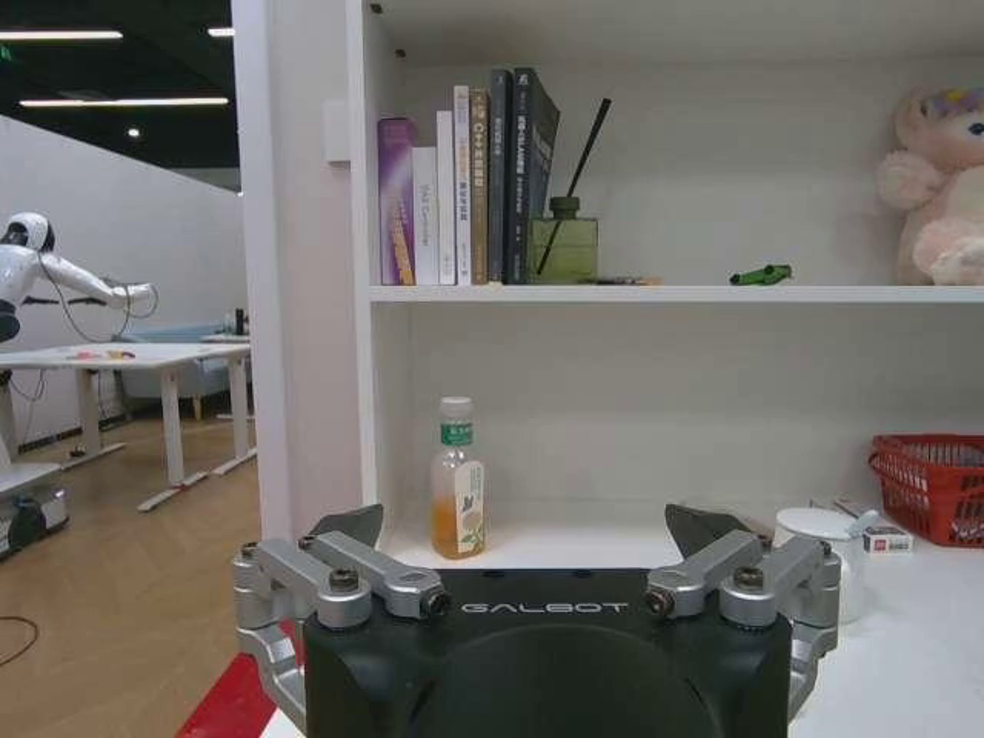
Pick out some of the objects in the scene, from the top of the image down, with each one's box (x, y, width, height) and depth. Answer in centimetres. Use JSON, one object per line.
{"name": "book", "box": [506, 68, 54, 216], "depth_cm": 76.9}
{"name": "book", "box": [487, 69, 25, 214], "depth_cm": 73.8}
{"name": "book", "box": [454, 86, 18, 200], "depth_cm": 72.7}
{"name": "book", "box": [469, 88, 20, 196], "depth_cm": 73.0}
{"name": "pink teddy bear", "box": [878, 89, 106, 195], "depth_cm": 79.4}
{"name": "small white box", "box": [323, 100, 28, 65], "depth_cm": 93.3}
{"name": "book", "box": [437, 111, 20, 173], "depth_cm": 73.3}
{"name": "book", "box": [377, 117, 38, 169], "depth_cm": 74.8}
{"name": "book", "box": [412, 148, 28, 136], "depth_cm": 75.4}
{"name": "green glass diffuser bottle", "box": [529, 197, 69, 87], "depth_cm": 81.5}
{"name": "green toy car", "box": [730, 264, 63, 22], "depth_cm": 81.8}
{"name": "blue sofa", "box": [114, 324, 115, 96], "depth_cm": 494.8}
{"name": "white table", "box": [0, 343, 255, 169], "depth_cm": 313.5}
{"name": "juice bottle", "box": [430, 397, 56, 163], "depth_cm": 76.0}
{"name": "red plastic basket", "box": [869, 435, 115, 112], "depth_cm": 79.9}
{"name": "white mug", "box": [773, 507, 93, 116], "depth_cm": 63.2}
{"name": "small white box", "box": [863, 524, 52, 31], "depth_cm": 79.3}
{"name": "white table", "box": [261, 527, 723, 211], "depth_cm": 55.5}

